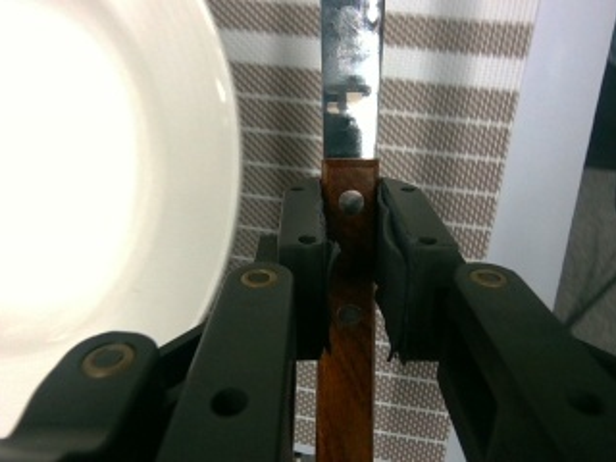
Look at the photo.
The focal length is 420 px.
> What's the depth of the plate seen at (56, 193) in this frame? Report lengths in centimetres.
17.1 cm.
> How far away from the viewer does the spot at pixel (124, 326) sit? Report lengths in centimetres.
15.7 cm.
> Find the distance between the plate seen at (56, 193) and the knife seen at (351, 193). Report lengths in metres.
0.135 m.
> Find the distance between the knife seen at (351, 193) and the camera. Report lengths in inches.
3.8 in.
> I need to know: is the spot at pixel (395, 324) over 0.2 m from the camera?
No.
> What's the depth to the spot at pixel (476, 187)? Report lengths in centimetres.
15.2 cm.
